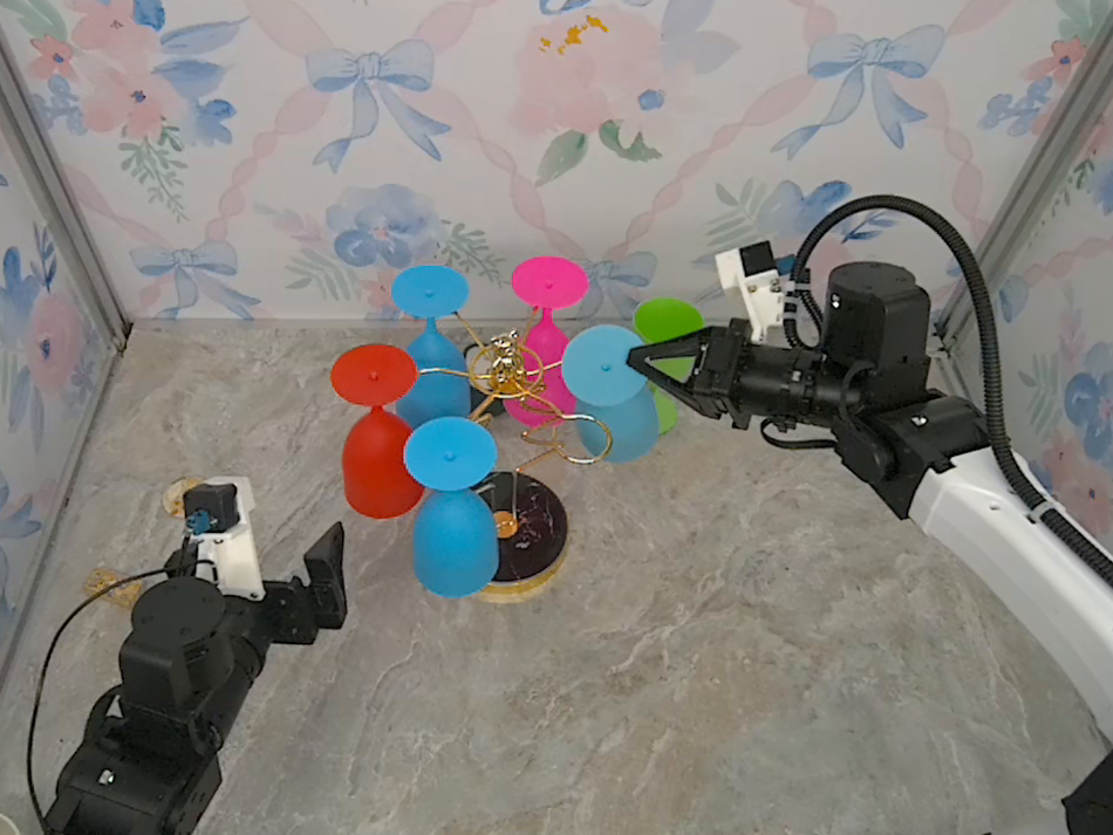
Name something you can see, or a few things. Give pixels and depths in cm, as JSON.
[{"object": "red wine glass", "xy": [374, 376], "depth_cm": 77.3}]
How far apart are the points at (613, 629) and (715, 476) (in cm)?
25.0
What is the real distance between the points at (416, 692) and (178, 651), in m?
0.42
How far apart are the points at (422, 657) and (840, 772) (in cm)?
43.2
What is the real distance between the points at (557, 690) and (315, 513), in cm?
35.1
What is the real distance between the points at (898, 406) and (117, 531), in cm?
84.6
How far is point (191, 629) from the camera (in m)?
0.54
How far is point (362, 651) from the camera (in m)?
0.94
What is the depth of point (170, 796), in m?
0.53
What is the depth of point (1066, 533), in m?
0.51
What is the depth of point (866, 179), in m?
1.10
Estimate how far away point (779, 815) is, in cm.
83.4
